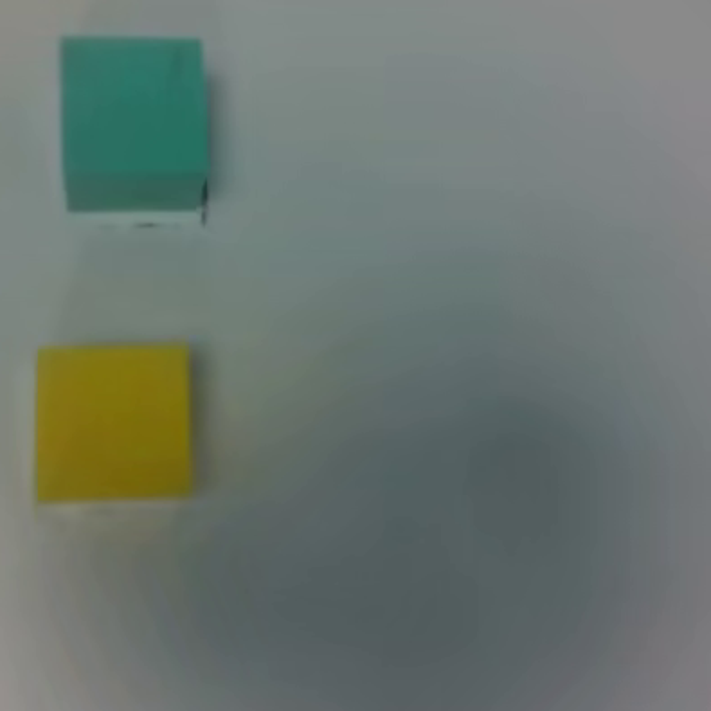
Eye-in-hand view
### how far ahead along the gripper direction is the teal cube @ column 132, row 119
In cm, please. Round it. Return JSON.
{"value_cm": 20}

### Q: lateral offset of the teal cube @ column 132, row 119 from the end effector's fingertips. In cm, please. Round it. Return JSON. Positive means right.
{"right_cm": -4}

